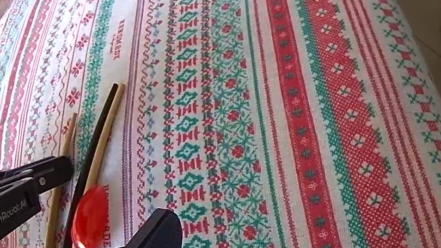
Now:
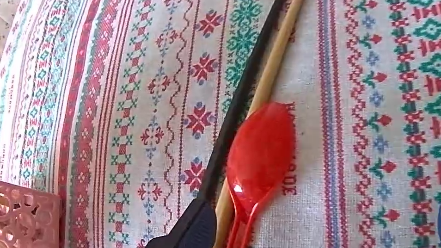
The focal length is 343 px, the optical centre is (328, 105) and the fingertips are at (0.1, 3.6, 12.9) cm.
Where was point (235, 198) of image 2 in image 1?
out of view
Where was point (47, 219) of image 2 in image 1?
out of view
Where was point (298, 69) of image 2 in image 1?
[111, 161]
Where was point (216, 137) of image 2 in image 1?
[70, 209]
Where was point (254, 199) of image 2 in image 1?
out of view
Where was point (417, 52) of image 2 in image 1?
[175, 143]
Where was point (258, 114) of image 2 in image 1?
[90, 192]
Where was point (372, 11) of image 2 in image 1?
[153, 114]
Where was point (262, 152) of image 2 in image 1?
[92, 218]
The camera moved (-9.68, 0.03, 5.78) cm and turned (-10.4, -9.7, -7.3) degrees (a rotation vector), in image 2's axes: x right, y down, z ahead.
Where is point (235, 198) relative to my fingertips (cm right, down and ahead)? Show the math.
Same point in image 1: out of view, so can't triangulate
Estimated depth ≈ 13.8 cm
Right of the camera ≈ -4.0 cm
Down from the camera ≈ 4.0 cm
Offset = (right, down, depth) - fingertips = (-4.0, 4.0, 13.8) - (0.1, 3.6, 12.9) = (-4.1, 0.4, 0.9) cm
Is that point where the fingertips would close? maybe
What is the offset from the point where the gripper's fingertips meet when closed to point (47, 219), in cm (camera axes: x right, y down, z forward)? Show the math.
Same point in image 1: out of view, so can't triangulate
Estimated depth ≈ 16.2 cm
Right of the camera ≈ -18.9 cm
Down from the camera ≈ 7.6 cm
Offset = (right, down, depth) - fingertips = (-18.9, 7.6, 16.2) - (0.1, 3.6, 12.9) = (-19.0, 4.0, 3.3) cm
Is that point where the fingertips would close? no
